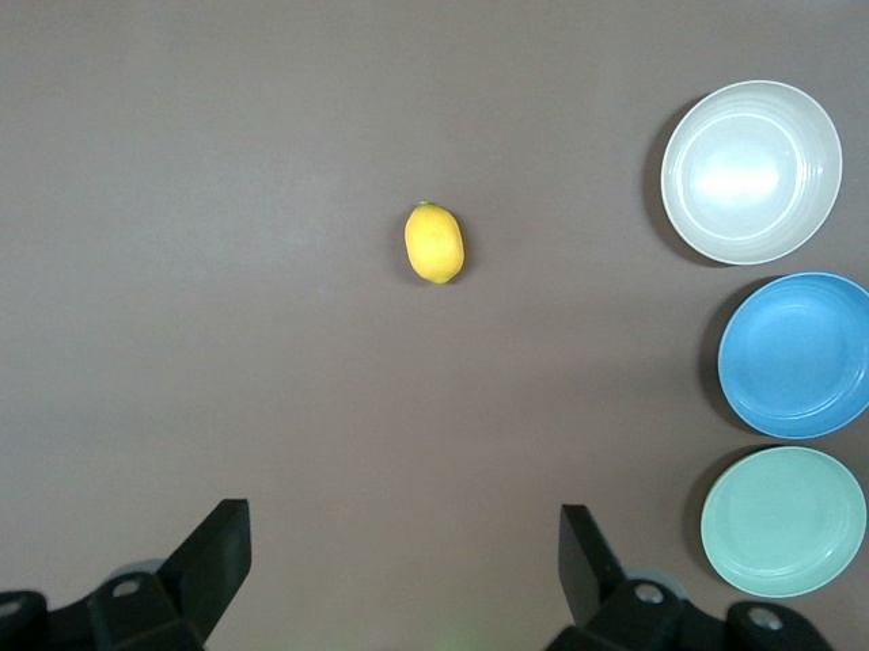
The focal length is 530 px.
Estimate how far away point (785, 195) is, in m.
0.594
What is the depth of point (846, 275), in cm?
61.4
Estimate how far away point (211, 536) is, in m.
0.126
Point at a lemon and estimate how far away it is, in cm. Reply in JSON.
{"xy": [432, 236], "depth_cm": 55.7}
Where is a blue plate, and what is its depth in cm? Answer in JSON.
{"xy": [794, 342], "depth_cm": 61.9}
